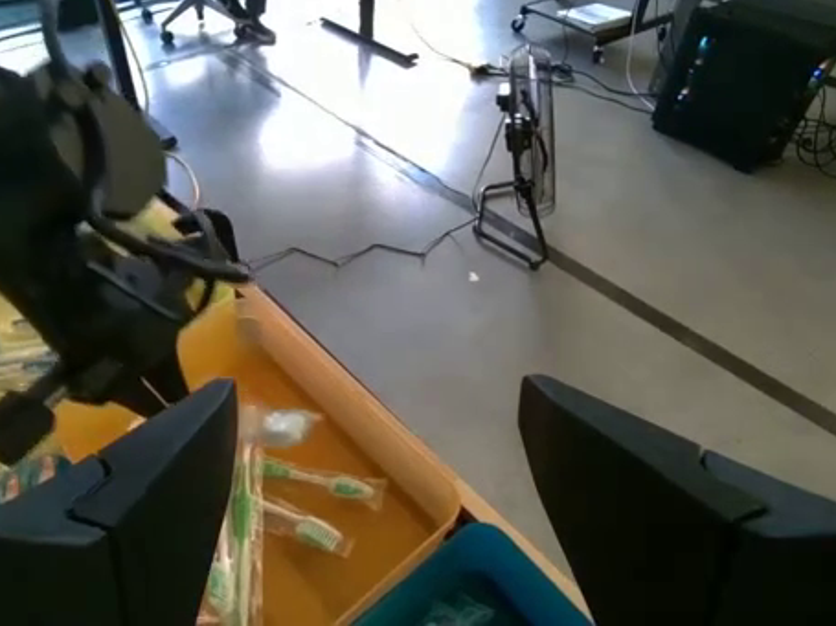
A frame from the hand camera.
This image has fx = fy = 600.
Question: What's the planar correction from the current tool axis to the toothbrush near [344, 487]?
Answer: left 0.1 in; down 9.0 in

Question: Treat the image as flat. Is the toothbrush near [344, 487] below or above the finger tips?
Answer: below

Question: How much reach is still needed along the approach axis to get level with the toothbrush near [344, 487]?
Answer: about 10.3 in

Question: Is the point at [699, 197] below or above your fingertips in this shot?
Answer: above

